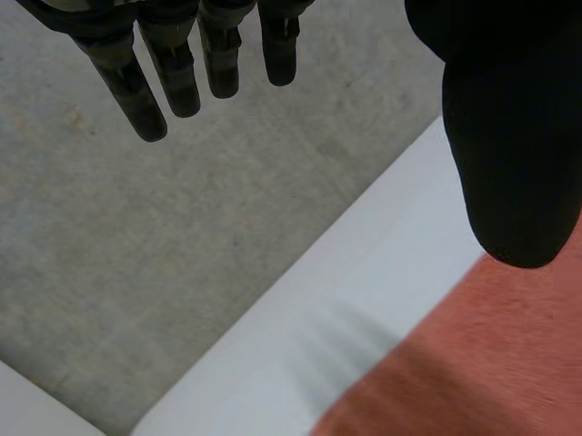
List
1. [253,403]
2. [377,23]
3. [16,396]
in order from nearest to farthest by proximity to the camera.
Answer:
[253,403], [16,396], [377,23]

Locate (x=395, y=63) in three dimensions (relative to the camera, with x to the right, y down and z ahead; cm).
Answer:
(19.5, -30.0, 67.2)

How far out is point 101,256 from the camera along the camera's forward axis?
0.549 meters

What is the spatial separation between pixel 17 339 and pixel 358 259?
1.684 feet

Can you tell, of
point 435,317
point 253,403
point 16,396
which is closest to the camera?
point 435,317

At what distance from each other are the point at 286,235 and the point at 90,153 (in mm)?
337

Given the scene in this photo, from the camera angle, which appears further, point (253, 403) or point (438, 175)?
point (438, 175)

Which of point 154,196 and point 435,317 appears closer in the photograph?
point 435,317

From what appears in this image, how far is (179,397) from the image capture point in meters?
0.544

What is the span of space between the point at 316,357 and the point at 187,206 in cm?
32.9

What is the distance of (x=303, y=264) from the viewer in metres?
0.607

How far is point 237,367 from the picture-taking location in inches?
19.01

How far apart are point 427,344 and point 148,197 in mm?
456

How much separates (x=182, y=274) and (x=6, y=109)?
1.123 ft

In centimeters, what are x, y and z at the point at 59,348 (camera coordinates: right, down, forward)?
(-35.6, 19.5, 54.2)

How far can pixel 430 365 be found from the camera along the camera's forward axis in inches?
10.58

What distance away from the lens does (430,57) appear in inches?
27.32

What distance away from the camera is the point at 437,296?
319 mm

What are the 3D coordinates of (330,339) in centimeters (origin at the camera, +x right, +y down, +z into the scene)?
(4.1, 12.7, 38.2)

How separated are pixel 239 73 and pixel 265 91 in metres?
0.050

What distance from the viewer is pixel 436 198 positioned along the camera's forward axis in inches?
17.89

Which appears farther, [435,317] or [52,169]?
[52,169]

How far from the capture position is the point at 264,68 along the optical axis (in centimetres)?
60.0
